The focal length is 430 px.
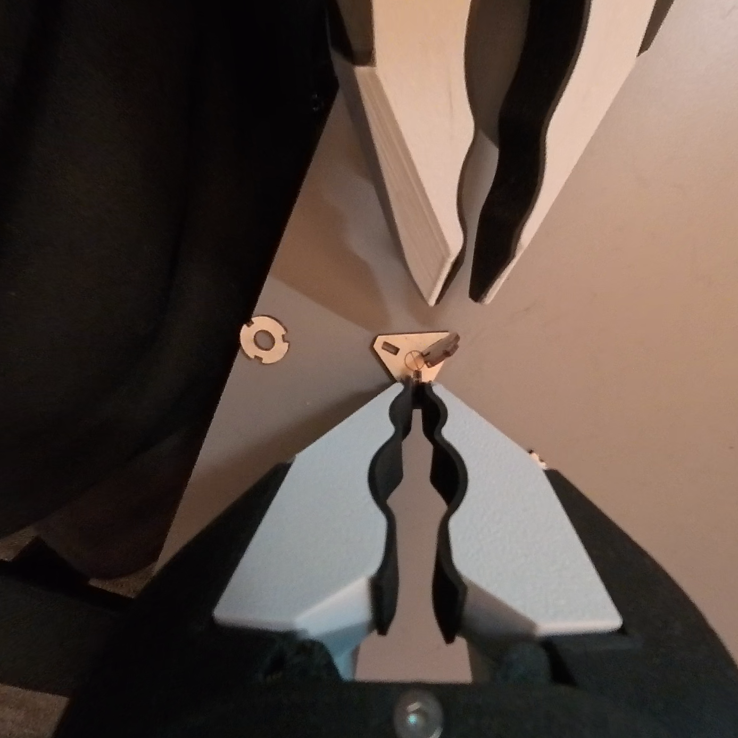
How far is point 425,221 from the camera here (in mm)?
106

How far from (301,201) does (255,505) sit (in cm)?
10.5

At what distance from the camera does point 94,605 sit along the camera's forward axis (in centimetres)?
28.4

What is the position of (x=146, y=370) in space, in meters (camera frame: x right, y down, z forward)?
(-0.082, 0.002, 0.176)

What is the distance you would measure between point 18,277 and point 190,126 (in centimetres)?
6.8

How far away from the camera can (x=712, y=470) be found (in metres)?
0.16

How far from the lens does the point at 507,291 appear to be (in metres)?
0.15

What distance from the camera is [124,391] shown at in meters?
0.18

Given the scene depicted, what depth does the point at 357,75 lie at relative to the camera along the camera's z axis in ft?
0.27

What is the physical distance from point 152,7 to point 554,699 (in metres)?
0.18

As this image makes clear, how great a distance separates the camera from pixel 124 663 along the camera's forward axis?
59 mm

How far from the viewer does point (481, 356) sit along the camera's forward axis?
0.529ft

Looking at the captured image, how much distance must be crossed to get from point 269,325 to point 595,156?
0.12m

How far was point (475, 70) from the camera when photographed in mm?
120

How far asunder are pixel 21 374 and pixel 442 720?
0.17m

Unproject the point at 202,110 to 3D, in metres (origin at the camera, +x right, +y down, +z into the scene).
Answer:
(-0.049, -0.077, 0.150)

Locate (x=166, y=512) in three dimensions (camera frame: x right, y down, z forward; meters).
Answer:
(-0.123, 0.091, 0.274)

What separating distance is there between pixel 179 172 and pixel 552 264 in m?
0.13
